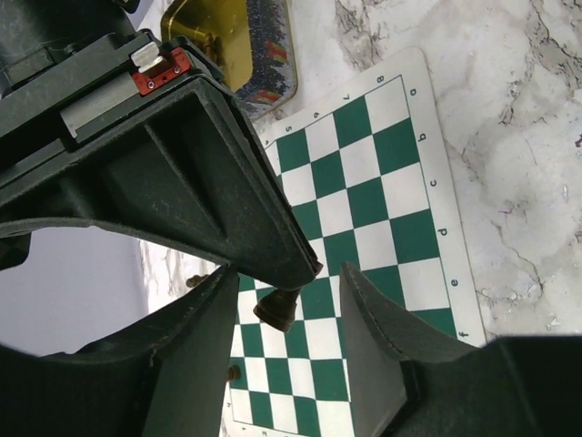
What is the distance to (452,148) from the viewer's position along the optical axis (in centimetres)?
28.3

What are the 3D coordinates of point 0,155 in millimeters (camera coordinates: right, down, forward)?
(-101, -22, 141)

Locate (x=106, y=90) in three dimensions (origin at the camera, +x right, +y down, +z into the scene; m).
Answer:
(-0.060, -0.042, 0.132)

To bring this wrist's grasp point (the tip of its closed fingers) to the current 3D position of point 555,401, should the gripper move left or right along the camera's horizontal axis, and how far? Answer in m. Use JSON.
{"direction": "right", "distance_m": 0.022}

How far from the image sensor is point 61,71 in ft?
0.418

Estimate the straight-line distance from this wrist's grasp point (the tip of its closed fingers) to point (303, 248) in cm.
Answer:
1.1

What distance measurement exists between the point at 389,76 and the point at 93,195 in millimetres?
258

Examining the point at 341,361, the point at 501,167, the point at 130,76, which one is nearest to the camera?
the point at 130,76

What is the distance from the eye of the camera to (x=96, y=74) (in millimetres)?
126

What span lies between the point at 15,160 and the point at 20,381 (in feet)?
0.450

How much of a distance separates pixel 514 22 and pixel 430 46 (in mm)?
60

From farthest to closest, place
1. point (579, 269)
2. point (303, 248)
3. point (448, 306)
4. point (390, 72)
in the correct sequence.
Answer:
point (390, 72) > point (448, 306) > point (579, 269) > point (303, 248)

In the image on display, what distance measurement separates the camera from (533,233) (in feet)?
0.797

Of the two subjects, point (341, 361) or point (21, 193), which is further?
point (341, 361)

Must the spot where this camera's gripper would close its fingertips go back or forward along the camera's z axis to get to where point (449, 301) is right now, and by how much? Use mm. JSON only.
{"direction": "forward", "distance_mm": 131}

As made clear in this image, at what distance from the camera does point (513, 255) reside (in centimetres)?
25.1

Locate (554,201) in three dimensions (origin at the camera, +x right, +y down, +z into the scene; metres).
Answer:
(0.163, -0.010, 0.235)

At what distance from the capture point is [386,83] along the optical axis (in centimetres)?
32.4

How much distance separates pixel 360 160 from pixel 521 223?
140 millimetres

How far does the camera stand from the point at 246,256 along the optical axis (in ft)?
0.485

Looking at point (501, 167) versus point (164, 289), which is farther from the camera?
point (164, 289)

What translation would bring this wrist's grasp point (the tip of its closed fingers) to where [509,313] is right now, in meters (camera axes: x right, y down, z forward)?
(0.145, 0.042, 0.102)

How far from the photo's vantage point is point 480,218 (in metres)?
0.267

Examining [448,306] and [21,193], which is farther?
[448,306]

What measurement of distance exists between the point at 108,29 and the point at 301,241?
0.349 feet

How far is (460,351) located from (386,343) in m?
0.013

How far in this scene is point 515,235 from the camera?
251 mm
